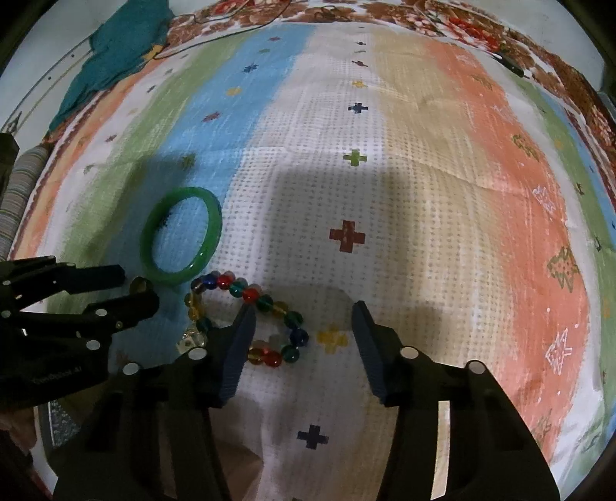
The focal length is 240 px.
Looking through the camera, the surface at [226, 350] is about 77 millimeters away.
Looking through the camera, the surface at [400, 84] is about 192 millimeters away.
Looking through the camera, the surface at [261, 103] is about 192 millimeters away.
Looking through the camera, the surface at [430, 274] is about 120 millimeters away.
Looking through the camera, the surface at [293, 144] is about 163 millimeters away.
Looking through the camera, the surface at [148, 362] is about 119 millimeters away.
